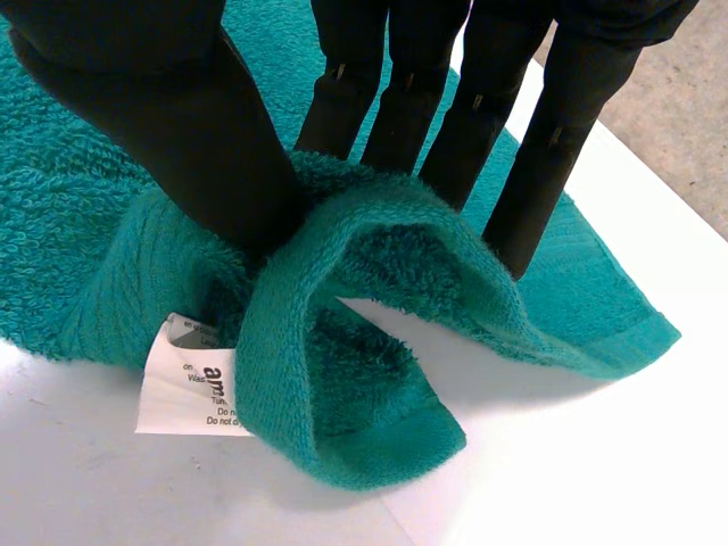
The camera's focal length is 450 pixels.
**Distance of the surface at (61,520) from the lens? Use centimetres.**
Close to 9.2 centimetres.

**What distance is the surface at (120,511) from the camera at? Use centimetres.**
I'd say 9.7 centimetres.

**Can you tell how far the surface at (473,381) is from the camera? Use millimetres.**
The surface at (473,381) sits about 170 millimetres away.

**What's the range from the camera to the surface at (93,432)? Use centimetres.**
Somewhere near 10.1 centimetres.

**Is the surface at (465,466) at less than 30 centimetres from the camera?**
Yes.

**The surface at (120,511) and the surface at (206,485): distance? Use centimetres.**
Best guess: 1.8 centimetres.

